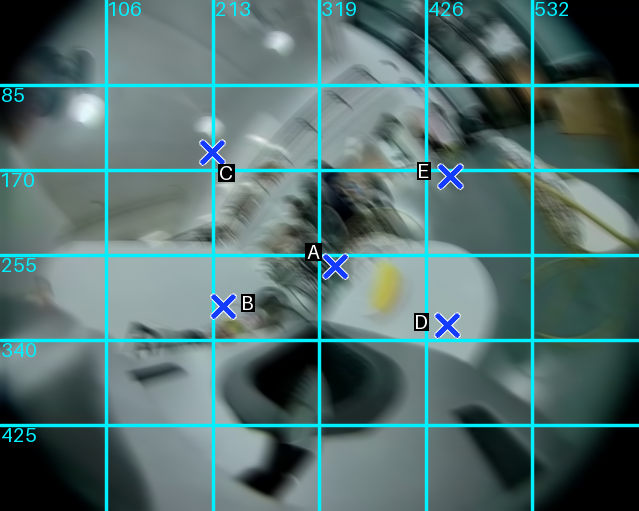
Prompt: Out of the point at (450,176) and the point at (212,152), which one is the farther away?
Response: the point at (212,152)

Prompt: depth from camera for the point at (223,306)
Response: 2.48 meters

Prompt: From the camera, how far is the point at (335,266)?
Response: 2.93 meters

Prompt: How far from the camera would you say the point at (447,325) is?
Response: 0.22 meters

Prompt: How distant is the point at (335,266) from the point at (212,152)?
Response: 4.75 meters

